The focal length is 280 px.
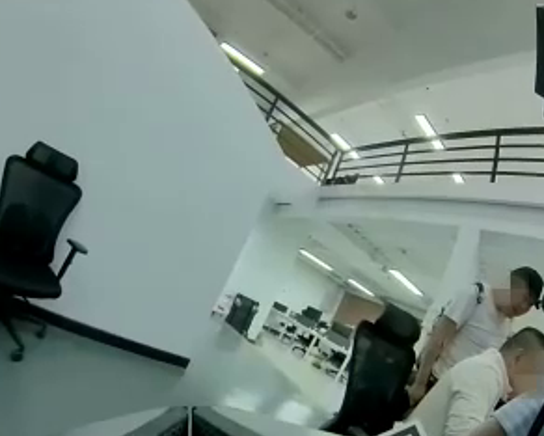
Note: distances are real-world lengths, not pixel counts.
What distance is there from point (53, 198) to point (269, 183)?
1.665 m

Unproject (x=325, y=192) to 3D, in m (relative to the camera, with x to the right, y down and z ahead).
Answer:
(0.814, -0.389, 4.530)

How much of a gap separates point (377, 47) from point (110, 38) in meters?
4.944

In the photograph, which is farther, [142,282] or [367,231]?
[367,231]

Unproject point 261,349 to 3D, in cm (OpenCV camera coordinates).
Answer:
(-9.3, 222.2, 453.0)

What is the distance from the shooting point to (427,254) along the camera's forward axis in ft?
15.251

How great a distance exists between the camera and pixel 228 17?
17.876 feet

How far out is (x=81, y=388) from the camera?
1.049 meters

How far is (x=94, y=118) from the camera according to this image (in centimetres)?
159.1

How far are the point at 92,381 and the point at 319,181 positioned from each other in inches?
170.45

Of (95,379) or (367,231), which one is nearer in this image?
(95,379)

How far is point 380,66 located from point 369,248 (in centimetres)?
321.6

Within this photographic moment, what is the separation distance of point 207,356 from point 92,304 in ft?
4.992

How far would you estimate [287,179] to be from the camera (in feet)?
14.499

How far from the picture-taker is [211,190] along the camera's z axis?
2132 mm

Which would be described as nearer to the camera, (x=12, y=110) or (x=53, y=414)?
(x=53, y=414)

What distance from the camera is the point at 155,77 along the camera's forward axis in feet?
5.970

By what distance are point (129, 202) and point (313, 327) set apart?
5.863 meters

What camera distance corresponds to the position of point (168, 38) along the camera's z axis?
6.084ft

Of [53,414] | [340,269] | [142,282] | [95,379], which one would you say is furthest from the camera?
[340,269]

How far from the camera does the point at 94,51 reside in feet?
5.076

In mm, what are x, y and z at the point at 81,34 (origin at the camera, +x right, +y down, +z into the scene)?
(-1148, -1305, 1479)

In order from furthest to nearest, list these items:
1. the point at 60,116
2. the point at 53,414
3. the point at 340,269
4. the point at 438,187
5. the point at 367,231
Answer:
the point at 340,269
the point at 367,231
the point at 438,187
the point at 60,116
the point at 53,414
